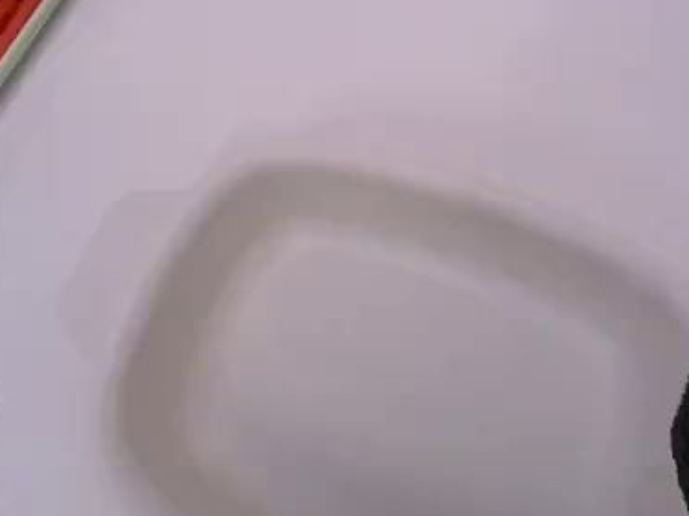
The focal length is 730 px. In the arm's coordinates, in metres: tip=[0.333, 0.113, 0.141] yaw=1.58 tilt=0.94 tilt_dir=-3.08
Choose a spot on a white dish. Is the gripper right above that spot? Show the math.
White dish: pixel (402, 380)
Spot straight below the gripper: (373, 486)
Offset right in the image ≈ 0.012 m
Offset up in the image ≈ 0.036 m
Image right, in the arm's axes = (cos(yaw), sin(yaw)) = (cos(1.58), sin(1.58)) = (-0.009, 1.000)
Image up, in the arm's axes = (-sin(yaw), cos(yaw)) = (-1.000, -0.009)
Move = offset right × image right + offset up × image up = 0.012 × (-0.009, 1.000) + 0.036 × (-1.000, -0.009) = (-0.036, 0.012) m
New position = tip + move = (0.333, 0.113) + (-0.036, 0.012) = (0.297, 0.125) m
Length of the move = √((-0.036)² + 0.012²) = 0.038 m
Lined up (within 0.02 m)? 0.038 ≥ 0.02, so no
